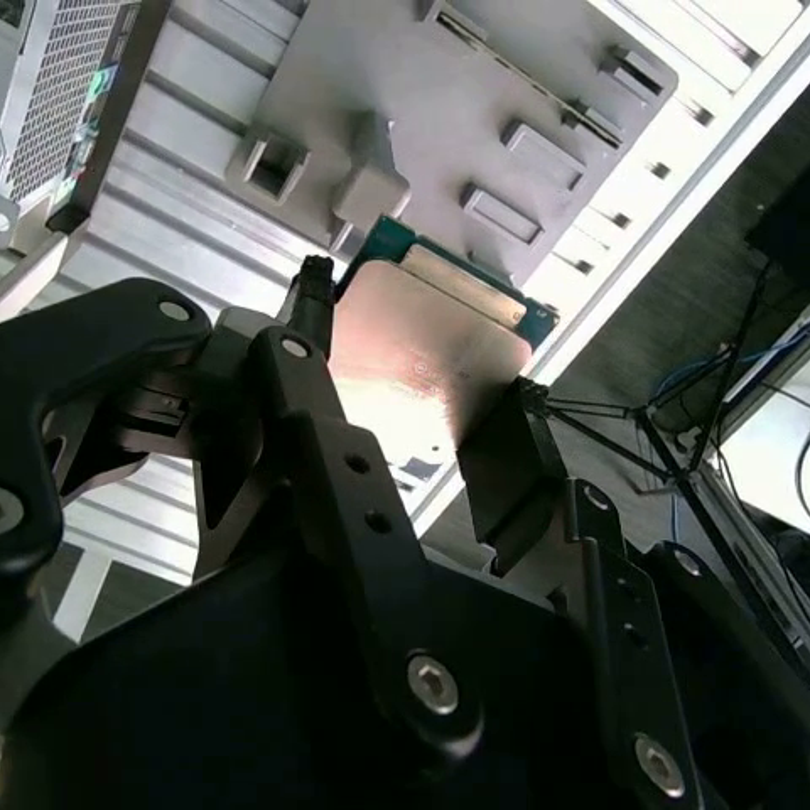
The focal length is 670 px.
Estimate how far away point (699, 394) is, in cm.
147.0
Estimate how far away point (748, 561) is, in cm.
108.8
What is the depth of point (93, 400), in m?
0.089
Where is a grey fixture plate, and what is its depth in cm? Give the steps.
Location: (358, 58)
Edge pixels: (290, 41), (592, 192)
Size in the image = √((592 − 290)² + (192 − 41)²) = 338 px
Actual size ≈ 21.6 cm
Depth = focal length × actual size / size in the image = 670 × 21.6 / 338 = 42.8 cm
